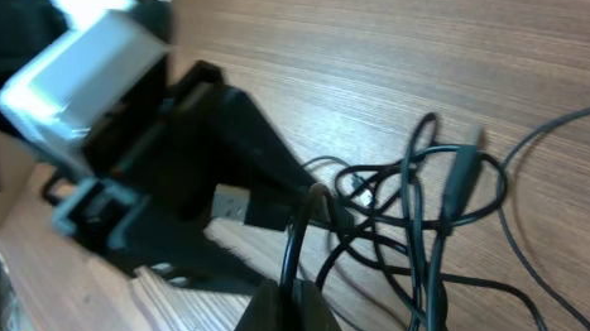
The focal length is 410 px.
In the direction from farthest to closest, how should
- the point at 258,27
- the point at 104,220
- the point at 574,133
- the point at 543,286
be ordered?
the point at 258,27
the point at 574,133
the point at 543,286
the point at 104,220

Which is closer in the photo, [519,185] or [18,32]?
[18,32]

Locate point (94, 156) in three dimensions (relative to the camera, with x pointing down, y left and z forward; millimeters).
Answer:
(-4, 76, 154)

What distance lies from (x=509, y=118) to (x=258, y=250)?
29.5 cm

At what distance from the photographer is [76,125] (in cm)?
11.4

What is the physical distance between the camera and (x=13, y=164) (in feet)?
2.626

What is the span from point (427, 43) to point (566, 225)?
0.227 meters

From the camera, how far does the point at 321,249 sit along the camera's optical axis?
0.434 meters

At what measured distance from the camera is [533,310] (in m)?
0.321

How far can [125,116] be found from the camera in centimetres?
15.8

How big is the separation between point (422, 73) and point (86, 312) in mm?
567

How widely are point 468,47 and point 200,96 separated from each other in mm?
337

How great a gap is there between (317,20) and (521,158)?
0.312m

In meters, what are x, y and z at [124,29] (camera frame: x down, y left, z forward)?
(-0.040, 0.050, 0.118)

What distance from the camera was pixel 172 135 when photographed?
0.554 feet

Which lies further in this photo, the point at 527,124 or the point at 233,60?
the point at 233,60

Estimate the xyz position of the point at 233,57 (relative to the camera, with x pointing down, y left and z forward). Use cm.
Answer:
(-16.3, 9.3, 61.1)

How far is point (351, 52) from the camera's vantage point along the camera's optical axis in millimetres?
496

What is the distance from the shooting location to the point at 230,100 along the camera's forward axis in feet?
0.581

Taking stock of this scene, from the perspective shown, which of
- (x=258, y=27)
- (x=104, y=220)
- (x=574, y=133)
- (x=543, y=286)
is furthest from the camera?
(x=258, y=27)

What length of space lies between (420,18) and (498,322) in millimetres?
320

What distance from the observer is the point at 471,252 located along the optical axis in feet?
1.172

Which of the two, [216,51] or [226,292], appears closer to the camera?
[226,292]
